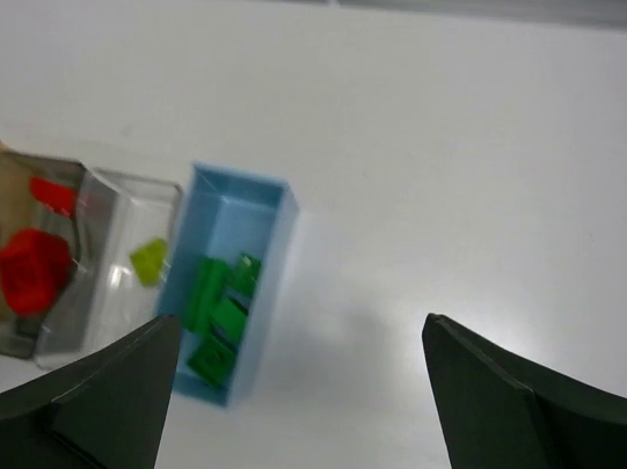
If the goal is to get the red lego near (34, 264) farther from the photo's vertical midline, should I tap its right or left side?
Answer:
Right.
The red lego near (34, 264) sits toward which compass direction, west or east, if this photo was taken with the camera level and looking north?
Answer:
West.
